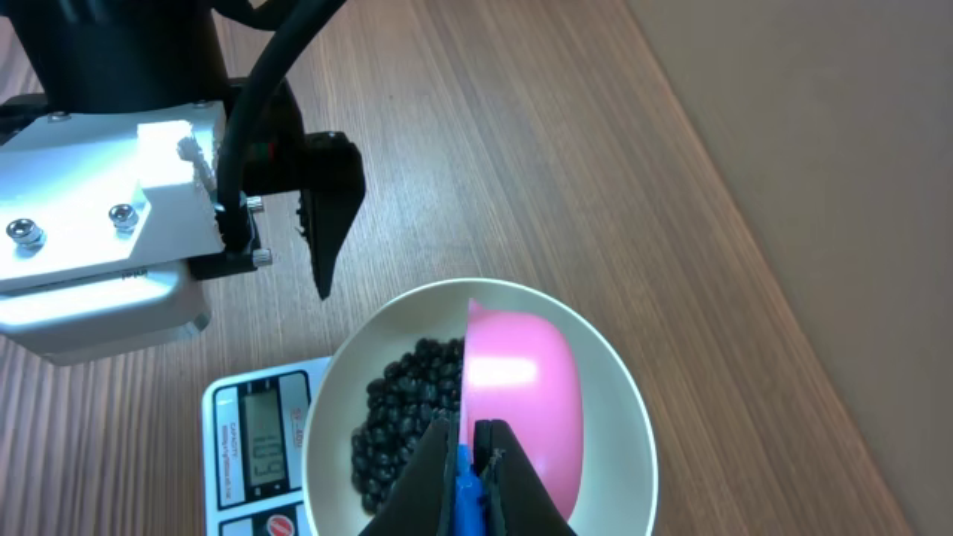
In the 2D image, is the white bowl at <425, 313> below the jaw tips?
no

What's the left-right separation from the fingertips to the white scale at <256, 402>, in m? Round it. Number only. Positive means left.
0.13

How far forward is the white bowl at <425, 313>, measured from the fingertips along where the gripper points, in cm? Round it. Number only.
16

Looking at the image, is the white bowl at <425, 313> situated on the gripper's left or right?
left

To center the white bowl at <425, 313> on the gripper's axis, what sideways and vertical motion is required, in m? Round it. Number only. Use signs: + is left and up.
(0.03, -0.06)

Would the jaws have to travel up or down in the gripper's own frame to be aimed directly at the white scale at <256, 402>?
down

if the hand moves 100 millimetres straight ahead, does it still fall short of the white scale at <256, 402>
yes

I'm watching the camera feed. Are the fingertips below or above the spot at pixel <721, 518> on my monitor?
above

